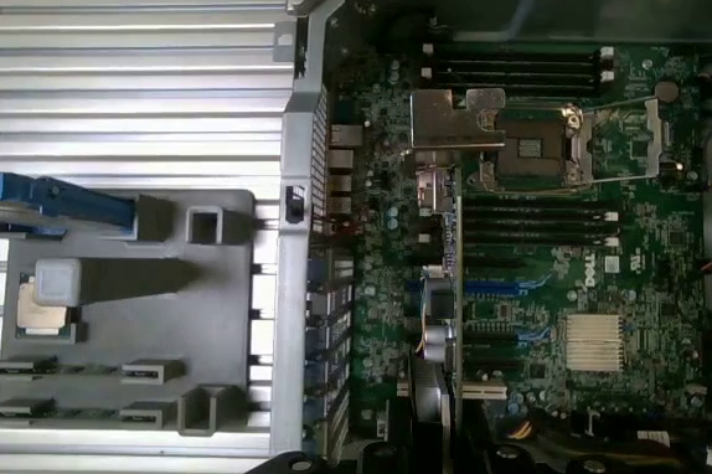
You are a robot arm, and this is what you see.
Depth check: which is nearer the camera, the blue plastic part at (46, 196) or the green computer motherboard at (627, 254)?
The blue plastic part, by the look of it.
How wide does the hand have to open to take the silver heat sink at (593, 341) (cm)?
It's about 4.5 cm across.
